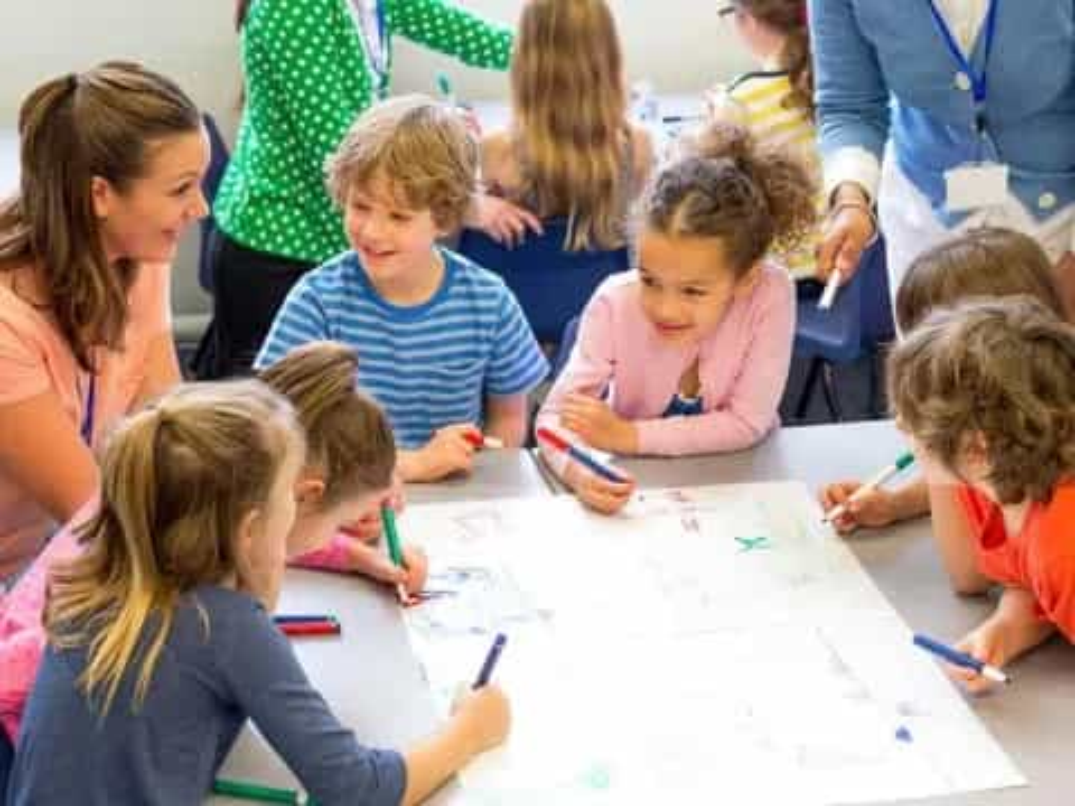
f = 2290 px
The length of the green marker at column 395, row 547 is about 0.13 m.
At its longest, the blue marker at column 959, row 659 measures roughly 0.13 m.
The actual distance between the green marker at column 395, row 547 and the white id badge at column 975, row 186 is close to 1.10 m.
From the image, the width of the white id badge is estimated at 0.09 m.
